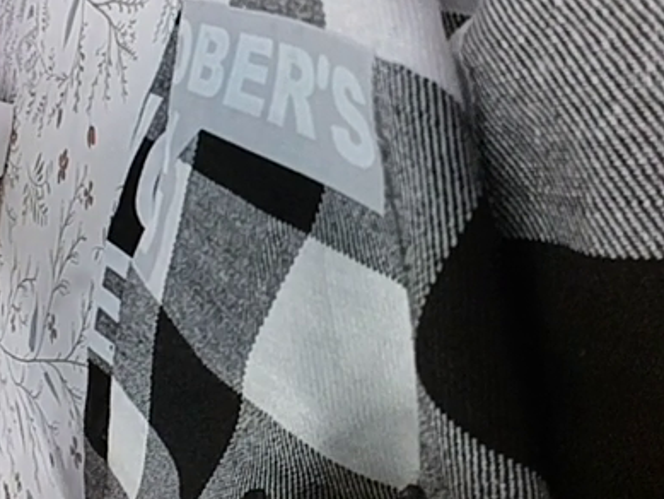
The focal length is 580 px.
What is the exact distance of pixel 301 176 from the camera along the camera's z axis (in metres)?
0.104

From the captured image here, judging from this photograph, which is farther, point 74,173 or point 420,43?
point 74,173

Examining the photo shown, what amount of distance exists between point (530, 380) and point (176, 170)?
0.089 meters

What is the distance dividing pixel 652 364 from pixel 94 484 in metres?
0.214

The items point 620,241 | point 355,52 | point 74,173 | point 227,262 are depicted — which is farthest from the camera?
point 74,173

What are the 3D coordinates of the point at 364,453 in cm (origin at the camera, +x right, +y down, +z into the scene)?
(0.6, 3.6, 9.7)

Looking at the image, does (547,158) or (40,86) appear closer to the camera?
(547,158)

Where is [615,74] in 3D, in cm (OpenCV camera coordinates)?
(3.7, -2.3, 6.8)

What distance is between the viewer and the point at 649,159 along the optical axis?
6.6 centimetres

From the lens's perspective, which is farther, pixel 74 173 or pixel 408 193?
pixel 74 173

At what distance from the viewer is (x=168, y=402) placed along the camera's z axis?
0.434 feet

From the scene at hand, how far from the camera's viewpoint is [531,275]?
83 mm

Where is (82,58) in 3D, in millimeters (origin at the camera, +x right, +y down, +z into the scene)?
(-122, -92, 255)

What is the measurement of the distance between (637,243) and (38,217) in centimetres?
29.7

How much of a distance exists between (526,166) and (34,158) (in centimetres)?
30.2

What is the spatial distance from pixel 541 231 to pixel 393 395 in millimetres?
36

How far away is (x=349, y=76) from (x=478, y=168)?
2.7 cm

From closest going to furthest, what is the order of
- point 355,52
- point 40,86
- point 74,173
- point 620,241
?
point 620,241 < point 355,52 < point 74,173 < point 40,86

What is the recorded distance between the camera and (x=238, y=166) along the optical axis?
116 millimetres

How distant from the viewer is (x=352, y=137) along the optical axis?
0.309 feet

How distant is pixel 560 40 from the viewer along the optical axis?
73 millimetres

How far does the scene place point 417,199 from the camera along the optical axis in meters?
0.084

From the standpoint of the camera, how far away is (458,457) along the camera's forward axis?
7.7cm
